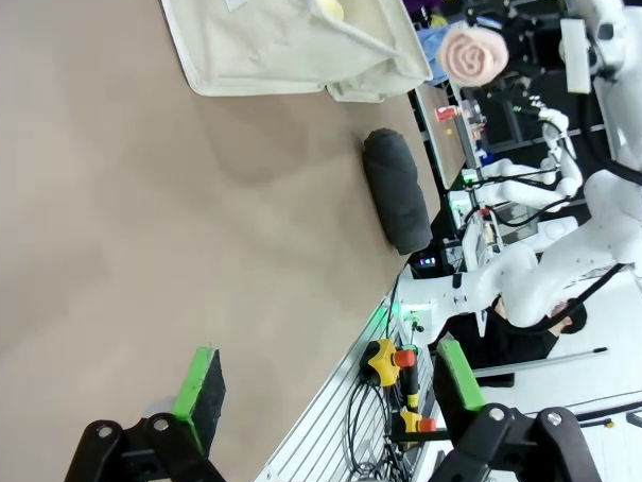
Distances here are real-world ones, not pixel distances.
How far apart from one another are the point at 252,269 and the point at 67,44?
0.245m

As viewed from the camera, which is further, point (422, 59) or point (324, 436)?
point (422, 59)

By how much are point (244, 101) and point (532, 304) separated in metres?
0.792

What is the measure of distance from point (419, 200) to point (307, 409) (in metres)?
0.395

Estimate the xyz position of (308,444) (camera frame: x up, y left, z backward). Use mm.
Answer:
(-338, 22, -580)

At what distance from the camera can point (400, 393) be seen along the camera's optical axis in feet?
2.910

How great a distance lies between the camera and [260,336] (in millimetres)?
332

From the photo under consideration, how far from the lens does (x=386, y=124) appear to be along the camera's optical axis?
0.808 metres

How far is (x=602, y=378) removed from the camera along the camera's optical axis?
2.556 m

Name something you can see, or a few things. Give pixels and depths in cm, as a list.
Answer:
- grey towel [398, 189]: 60.9 cm

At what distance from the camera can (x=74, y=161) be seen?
208 mm

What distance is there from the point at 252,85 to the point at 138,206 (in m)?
0.197

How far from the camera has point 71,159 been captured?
206 millimetres

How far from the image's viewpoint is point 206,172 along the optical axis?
0.315 m

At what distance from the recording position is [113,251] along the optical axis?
22.5cm

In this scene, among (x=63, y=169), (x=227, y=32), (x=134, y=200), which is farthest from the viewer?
(x=227, y=32)

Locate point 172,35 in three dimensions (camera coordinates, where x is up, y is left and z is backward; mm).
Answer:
(188, 136, -299)

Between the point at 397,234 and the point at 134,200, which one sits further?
the point at 397,234
